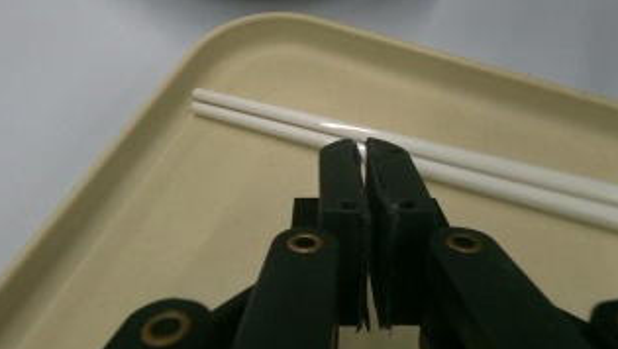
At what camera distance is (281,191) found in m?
0.134

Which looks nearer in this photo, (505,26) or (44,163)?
(44,163)

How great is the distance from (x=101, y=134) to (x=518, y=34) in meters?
0.163

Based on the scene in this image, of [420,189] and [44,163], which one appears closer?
[420,189]

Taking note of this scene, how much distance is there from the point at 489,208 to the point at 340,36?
0.079 m

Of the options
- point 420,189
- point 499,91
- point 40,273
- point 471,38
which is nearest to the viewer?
point 420,189

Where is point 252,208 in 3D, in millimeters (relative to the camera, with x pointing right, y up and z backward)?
(-17, -10, -131)

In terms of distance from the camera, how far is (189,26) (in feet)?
0.571

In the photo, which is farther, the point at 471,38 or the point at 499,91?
the point at 471,38

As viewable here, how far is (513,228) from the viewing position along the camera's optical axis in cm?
12.5

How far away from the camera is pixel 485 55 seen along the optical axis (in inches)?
6.33

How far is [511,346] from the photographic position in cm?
5.1

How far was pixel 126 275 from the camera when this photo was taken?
0.123 meters

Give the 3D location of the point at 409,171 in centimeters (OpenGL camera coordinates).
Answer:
(2.0, 0.1, -8.3)

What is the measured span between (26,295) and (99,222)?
0.083 feet

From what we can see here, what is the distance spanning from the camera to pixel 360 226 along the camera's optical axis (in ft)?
0.241

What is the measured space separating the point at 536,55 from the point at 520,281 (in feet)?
0.424

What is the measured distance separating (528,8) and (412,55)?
6.6cm

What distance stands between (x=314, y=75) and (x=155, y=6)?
3.20 inches

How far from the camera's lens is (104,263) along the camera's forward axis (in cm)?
12.5

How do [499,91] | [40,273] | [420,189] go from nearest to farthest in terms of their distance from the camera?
[420,189], [40,273], [499,91]

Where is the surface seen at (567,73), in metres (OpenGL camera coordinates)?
(0.097, 0.038, -0.154)

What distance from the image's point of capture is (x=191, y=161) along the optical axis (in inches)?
5.50
